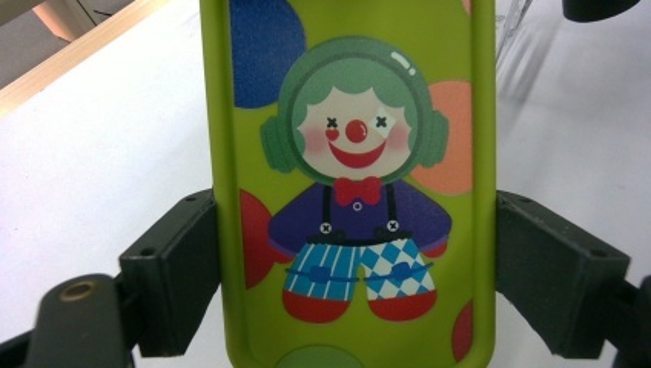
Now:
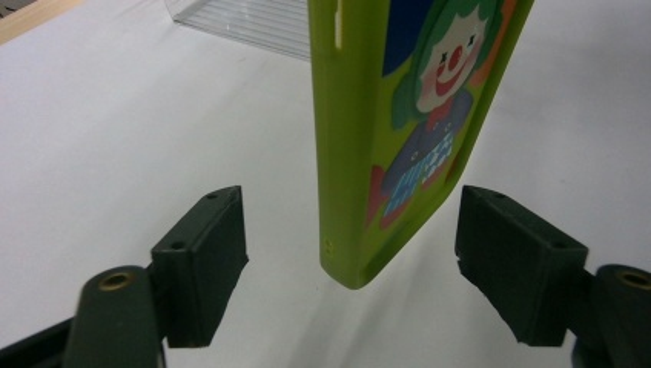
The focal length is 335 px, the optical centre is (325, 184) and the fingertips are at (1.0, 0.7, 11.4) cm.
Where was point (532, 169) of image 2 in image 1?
[586, 173]
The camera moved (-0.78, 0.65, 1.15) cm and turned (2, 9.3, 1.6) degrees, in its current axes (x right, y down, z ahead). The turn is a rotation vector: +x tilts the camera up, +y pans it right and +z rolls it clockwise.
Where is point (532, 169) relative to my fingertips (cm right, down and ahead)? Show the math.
In image 1: (586, 173)
Lens distortion: small, but the parallax is too slight for a reliable depth
Depth ≈ 20.8 cm
Right of the camera ≈ 13.0 cm
Down from the camera ≈ -0.9 cm
From the fingertips = (right, down, depth) − fingertips = (13.0, -0.9, 20.8) − (1.0, 0.7, 11.4) = (12.0, -1.6, 9.4) cm
If I closed now, would that point be between the fingertips? no
